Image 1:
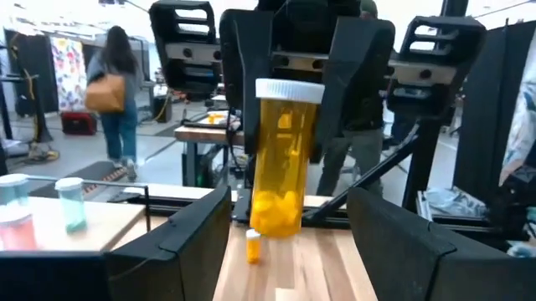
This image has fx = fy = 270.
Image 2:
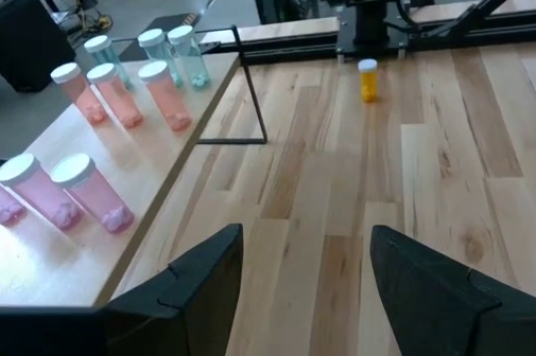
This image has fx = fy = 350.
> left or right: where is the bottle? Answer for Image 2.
left
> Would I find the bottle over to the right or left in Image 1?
left
